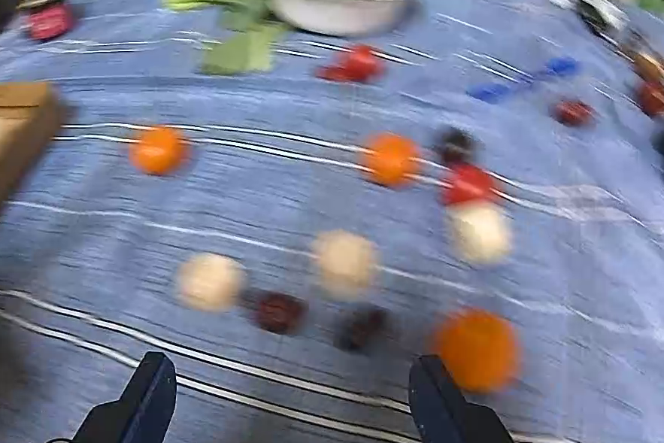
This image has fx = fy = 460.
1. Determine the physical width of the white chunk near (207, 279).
1.3 in
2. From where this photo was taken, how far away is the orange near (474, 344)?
6.9 in
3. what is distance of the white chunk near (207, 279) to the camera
8.7 in
